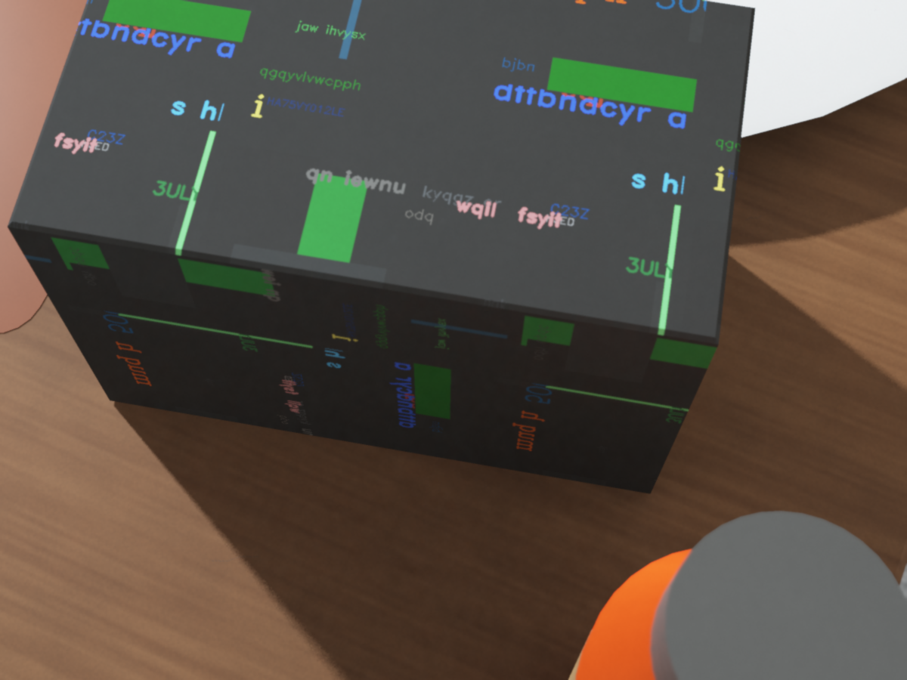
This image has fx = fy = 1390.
the box at (400, 218) depth (from camera): 24 centimeters.
the surface at (51, 67) depth from viewpoint: 35 centimeters.
the surface at (638, 93) z-depth: 25 centimeters.
depth at the surface at (310, 225): 24 centimeters.
spatial distance the surface at (83, 280) to the surface at (815, 561): 15 centimeters.
dist the surface at (76, 143) to the surface at (310, 225): 4 centimeters.
the surface at (51, 124) distance from viewpoint: 25 centimeters.
distant one of the surface at (815, 561), the surface at (76, 143): The surface at (76, 143).
